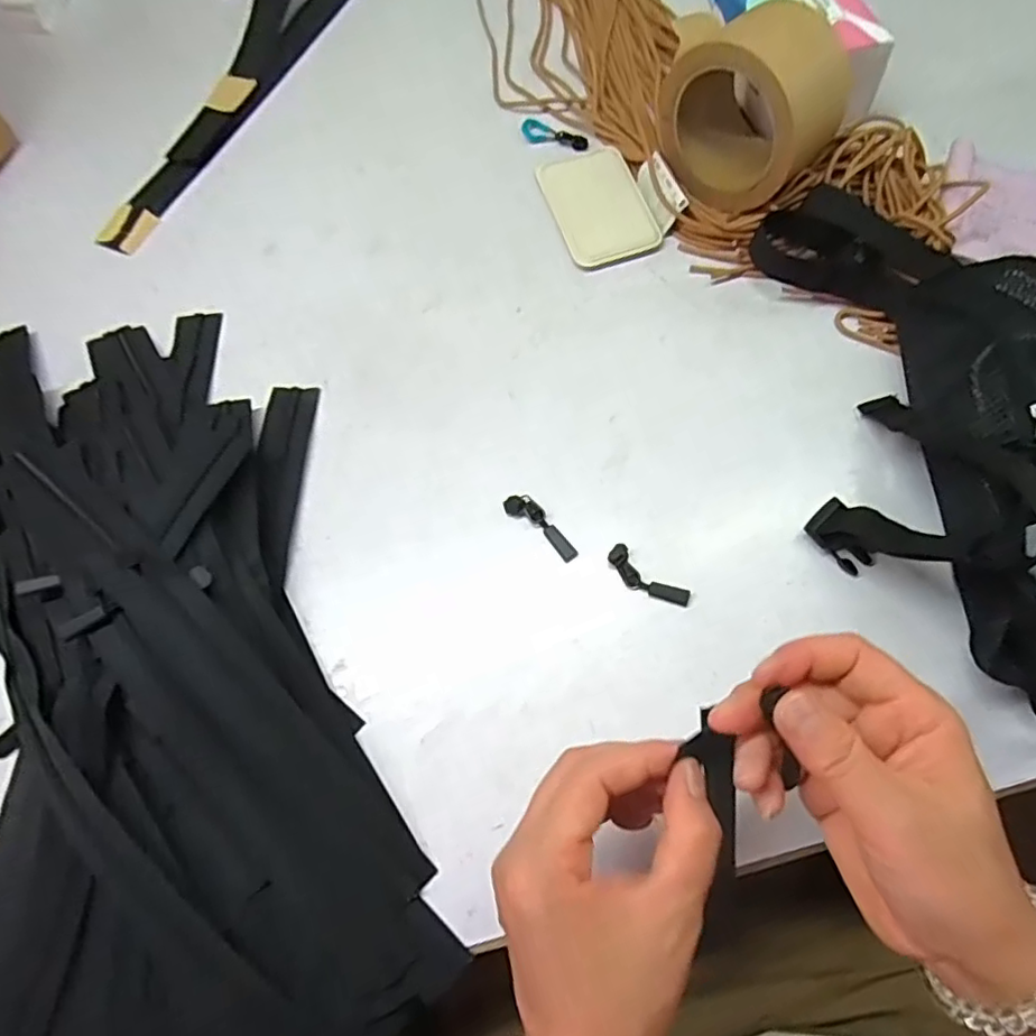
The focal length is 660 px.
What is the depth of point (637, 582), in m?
0.386
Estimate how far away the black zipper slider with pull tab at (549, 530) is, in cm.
40.1
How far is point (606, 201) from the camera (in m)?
0.492
